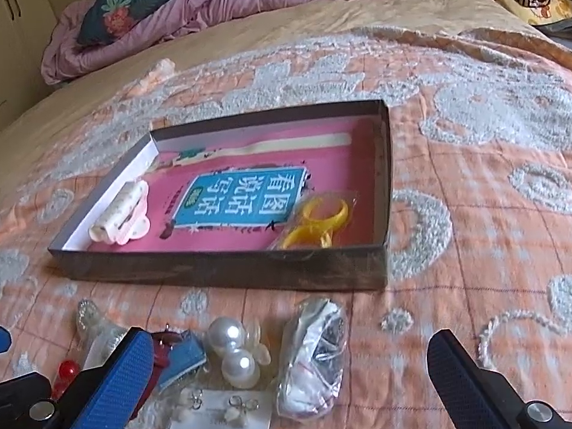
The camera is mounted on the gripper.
The camera is separated from the crinkled silvery bag at pixel (315,337) by 8in.
